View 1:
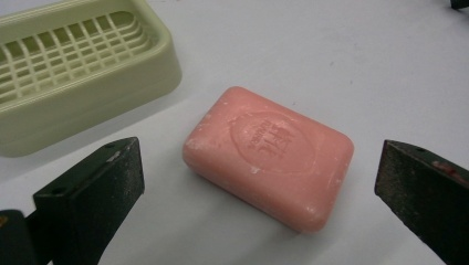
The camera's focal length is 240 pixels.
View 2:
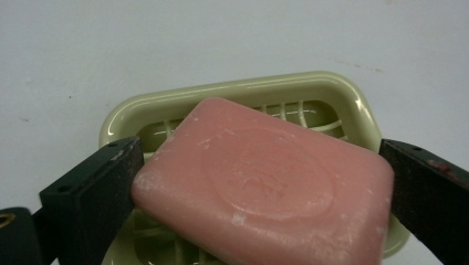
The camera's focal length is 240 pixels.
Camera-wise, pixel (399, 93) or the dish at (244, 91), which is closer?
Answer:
the dish at (244, 91)
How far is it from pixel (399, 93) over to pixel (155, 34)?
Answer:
16.6 cm
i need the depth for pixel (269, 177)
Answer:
7.0 cm
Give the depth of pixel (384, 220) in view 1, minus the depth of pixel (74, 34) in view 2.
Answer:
-3.5 cm
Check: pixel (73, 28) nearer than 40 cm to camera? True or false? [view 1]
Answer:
true
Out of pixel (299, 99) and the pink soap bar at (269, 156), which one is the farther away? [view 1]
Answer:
pixel (299, 99)
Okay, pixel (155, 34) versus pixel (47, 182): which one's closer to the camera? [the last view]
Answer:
pixel (47, 182)
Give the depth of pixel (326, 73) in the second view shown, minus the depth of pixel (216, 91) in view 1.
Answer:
-5.3 cm
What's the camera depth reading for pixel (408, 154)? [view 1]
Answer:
7.4 cm
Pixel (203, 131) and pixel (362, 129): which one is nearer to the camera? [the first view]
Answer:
pixel (203, 131)
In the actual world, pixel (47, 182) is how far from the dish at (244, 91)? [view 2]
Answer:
11.3 cm
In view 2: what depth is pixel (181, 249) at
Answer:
9.3 cm
